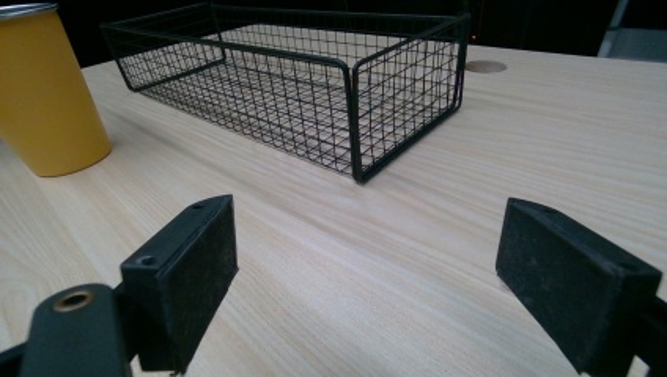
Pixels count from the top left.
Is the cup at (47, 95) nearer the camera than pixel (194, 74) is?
yes
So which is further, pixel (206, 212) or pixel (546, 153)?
pixel (546, 153)
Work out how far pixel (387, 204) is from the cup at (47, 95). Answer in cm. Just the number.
25.0
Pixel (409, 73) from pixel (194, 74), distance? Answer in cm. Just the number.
28.4
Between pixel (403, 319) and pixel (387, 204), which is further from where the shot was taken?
pixel (387, 204)
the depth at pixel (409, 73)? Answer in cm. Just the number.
40.1
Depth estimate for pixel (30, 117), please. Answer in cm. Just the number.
24.1
